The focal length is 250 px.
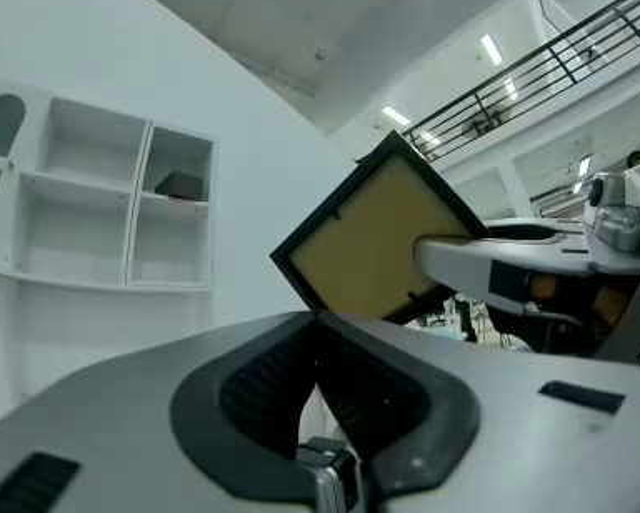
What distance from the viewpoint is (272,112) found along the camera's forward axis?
6.043 feet

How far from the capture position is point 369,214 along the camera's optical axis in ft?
0.609

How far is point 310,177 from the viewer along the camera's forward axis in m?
1.962

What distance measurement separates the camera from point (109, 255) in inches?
38.49

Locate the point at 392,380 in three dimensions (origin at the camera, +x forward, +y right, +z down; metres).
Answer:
(0.077, 0.022, 0.039)

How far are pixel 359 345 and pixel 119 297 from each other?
1.317 meters

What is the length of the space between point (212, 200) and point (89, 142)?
778mm

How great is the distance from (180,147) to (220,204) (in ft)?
1.357

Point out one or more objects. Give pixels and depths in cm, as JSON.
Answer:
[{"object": "white shelf", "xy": [84, 209], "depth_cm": 90.9}]

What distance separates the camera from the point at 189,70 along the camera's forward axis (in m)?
1.372

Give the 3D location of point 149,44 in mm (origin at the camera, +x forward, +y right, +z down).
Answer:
(1164, -1266, -1444)

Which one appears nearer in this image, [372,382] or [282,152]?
[372,382]

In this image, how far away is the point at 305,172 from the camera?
76.58 inches

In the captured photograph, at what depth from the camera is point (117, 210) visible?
0.993 metres

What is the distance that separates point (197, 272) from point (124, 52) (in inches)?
61.17

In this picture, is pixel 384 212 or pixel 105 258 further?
pixel 105 258

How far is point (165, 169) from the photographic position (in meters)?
1.197

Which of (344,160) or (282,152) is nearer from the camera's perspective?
(282,152)
